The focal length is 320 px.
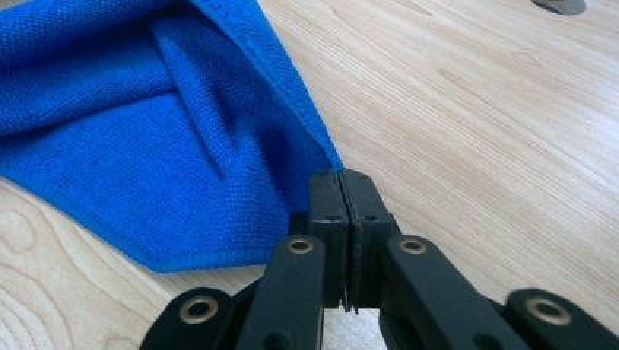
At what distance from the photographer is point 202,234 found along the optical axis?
0.113 meters

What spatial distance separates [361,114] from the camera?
0.597ft

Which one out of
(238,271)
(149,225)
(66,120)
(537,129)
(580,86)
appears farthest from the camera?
(580,86)

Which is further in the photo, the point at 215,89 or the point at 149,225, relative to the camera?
the point at 215,89

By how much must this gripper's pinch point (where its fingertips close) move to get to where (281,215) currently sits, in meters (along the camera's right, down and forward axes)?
(-0.019, 0.009, 0.008)

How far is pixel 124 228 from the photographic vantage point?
0.445 feet

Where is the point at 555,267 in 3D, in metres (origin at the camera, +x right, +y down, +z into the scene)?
(0.111, 0.042, 0.142)

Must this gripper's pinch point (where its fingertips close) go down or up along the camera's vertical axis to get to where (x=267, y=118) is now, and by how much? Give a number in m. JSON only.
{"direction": "up", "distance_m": 0.034}

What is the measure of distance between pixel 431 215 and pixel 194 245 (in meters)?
0.106

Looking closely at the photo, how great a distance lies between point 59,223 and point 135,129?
0.054 m

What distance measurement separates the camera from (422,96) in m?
0.193

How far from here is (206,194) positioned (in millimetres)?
133

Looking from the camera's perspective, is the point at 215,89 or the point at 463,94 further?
the point at 463,94

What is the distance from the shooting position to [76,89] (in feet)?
0.513

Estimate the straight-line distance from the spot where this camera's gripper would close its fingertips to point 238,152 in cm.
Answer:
4.9

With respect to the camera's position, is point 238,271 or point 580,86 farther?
point 580,86

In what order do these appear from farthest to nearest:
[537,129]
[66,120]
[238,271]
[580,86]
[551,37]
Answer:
[551,37] > [580,86] > [537,129] > [66,120] > [238,271]

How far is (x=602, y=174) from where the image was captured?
0.171 metres

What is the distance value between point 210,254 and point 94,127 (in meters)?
0.106

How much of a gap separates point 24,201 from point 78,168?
26mm

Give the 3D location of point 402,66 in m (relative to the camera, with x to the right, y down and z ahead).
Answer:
(0.061, -0.071, 0.206)

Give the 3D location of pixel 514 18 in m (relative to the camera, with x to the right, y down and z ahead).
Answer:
(0.161, -0.122, 0.246)

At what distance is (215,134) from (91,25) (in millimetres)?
86

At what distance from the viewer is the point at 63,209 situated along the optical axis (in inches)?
5.45

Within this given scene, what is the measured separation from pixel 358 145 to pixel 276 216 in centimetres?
7.2

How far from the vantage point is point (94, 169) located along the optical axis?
142 millimetres

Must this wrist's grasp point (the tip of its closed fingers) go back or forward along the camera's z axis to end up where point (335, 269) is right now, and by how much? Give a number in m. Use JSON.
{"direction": "back", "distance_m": 0.034}
